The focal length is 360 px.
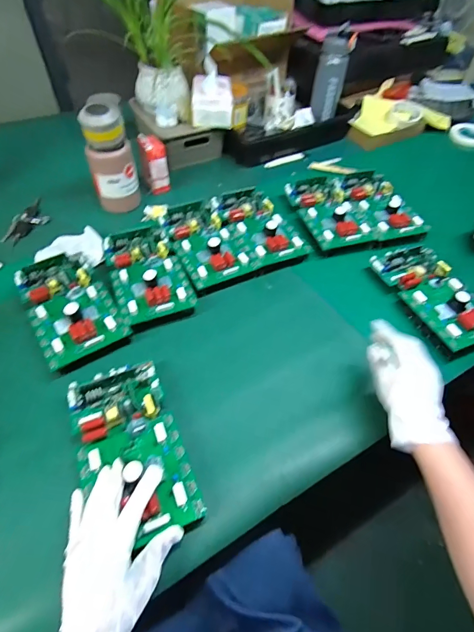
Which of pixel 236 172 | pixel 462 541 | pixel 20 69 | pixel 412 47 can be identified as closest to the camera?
pixel 462 541

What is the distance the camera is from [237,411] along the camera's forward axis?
20.37 inches

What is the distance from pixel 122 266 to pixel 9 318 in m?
0.196

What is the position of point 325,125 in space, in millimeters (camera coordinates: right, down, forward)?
(239, -513, 961)

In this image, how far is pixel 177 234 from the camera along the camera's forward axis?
70.3 cm

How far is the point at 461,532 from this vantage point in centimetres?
36.7

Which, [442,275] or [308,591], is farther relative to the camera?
[442,275]

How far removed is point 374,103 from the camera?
104.6 centimetres

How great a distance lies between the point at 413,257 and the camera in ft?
2.177

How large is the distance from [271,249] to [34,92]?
182.9 cm

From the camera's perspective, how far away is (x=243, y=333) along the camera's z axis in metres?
0.593

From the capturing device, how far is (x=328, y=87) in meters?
0.919

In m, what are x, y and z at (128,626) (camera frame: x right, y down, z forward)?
(-0.101, 0.289, 0.332)

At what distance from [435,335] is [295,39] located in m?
0.948

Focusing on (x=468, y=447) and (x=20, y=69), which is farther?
(x=20, y=69)

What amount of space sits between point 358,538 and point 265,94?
1.239m

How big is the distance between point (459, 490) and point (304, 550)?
0.779m

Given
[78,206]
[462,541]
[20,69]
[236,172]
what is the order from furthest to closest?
[20,69] > [236,172] > [78,206] > [462,541]

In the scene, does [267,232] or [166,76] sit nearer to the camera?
[267,232]

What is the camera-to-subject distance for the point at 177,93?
879mm

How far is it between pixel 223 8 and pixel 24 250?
848 millimetres

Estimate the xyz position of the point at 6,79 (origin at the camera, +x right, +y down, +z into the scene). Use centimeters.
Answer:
(-106.9, -109.8, 165.8)

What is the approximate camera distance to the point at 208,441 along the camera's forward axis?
0.483 metres
